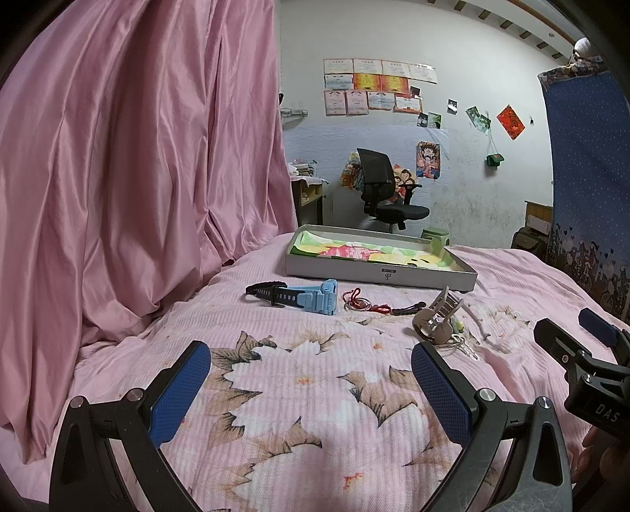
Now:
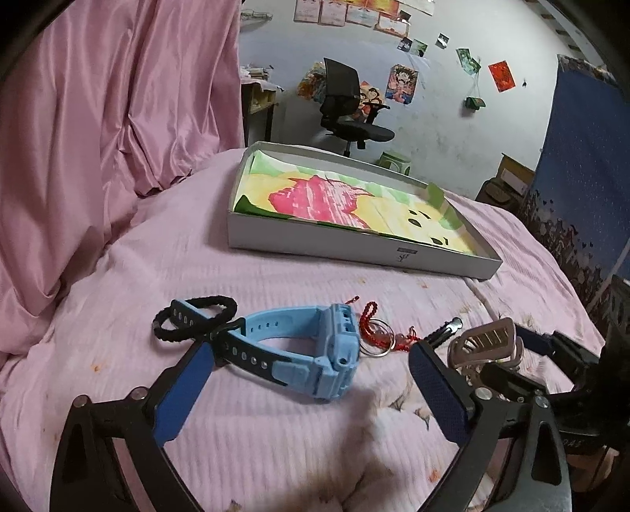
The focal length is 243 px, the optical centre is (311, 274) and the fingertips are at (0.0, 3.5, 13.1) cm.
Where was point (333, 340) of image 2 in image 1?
[323, 283]
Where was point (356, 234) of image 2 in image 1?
[354, 263]
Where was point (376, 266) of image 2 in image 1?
[372, 283]
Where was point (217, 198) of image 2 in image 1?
[279, 256]
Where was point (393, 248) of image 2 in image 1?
[379, 270]
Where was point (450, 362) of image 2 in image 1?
[413, 323]
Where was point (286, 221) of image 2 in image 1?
[315, 257]
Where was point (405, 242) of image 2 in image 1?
[386, 265]
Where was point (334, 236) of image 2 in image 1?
[341, 265]
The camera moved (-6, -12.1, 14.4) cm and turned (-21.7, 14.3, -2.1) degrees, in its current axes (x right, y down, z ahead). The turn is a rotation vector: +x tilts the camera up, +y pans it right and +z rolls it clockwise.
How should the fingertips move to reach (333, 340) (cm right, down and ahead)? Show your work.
Same point in image 1: (323, 283)
Lens distortion: small
With the camera's turn undone = (323, 283) rotated by (21.7, -14.3, 2.1) degrees = (261, 186)
Parallax in y = 186 − 340 = -154 px
Pixels from centre = 186 − 274 = -88 px
Depth = (focal length × move down − pixels from centre × move ahead) ÷ parallax = (243 × (-12.1) − (-88) × 14.4) ÷ (-154) = (-2940.3 − (-1267.2)) ÷ (-154) = -1673.1 ÷ (-154) = 10.9 cm
Right of the camera = (x − centre x) × depth ÷ focal length = (333 − 311) × 10.9 ÷ 243 = 1.0 cm
Down from the camera = (y − centre y) × depth ÷ focal length = (340 − 274) × 10.9 ÷ 243 = 3.0 cm
From the fingertips = (right, down, depth) − fingertips = (1.0, 3.0, 10.9) − (0.0, 3.5, 13.1) = (1.0, -0.5, -2.2) cm
Between the fingers? maybe
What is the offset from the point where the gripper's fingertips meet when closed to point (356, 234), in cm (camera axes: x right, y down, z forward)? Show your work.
Same point in image 1: (354, 263)
Lens distortion: small
With the camera's turn undone = (354, 263) rotated by (21.7, -14.3, 2.1) degrees = (295, 165)
Parallax in y = 165 − 234 = -69 px
Pixels from centre = 165 − 274 = -109 px
Depth = (focal length × move down − pixels from centre × move ahead) ÷ parallax = (243 × (-12.1) − (-109) × 14.4) ÷ (-69) = (-2940.3 − (-1569.6)) ÷ (-69) = -1370.7 ÷ (-69) = 19.9 cm
Right of the camera = (x − centre x) × depth ÷ focal length = (356 − 311) × 19.9 ÷ 243 = 3.7 cm
Down from the camera = (y − centre y) × depth ÷ focal length = (234 − 274) × 19.9 ÷ 243 = -3.3 cm
From the fingertips = (right, down, depth) − fingertips = (3.7, -3.3, 19.9) − (0.0, 3.5, 13.1) = (3.7, -6.8, 6.8) cm
Between the fingers? no
